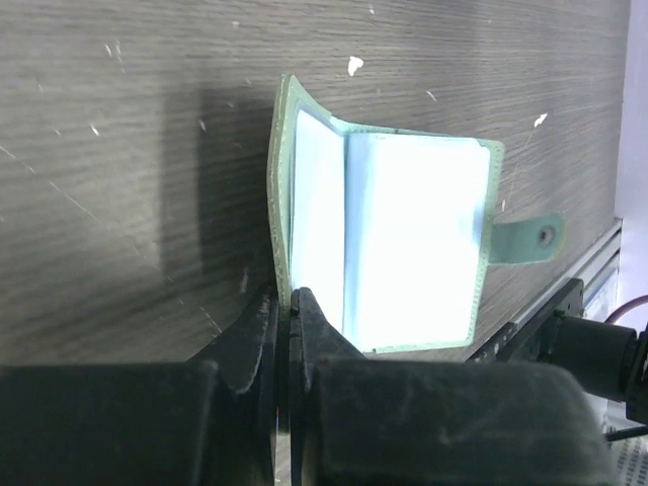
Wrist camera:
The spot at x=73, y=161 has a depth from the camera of 0.111 m.
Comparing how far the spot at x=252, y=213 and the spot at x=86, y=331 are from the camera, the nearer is the spot at x=86, y=331.
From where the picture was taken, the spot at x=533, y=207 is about 0.369 m away.
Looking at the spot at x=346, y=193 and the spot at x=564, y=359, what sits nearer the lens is the spot at x=346, y=193.
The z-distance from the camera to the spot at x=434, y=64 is 0.237 m.
